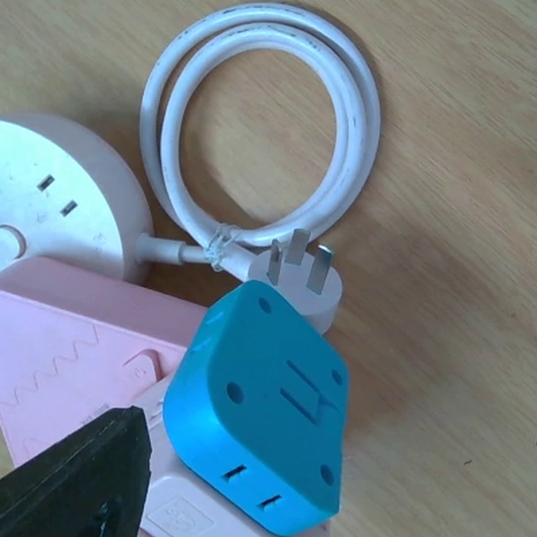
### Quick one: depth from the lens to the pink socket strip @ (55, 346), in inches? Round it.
8 in.

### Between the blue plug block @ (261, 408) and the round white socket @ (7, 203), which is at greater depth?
The round white socket.

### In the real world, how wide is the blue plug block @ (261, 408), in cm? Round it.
6 cm.

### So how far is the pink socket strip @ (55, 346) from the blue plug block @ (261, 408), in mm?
101 mm.

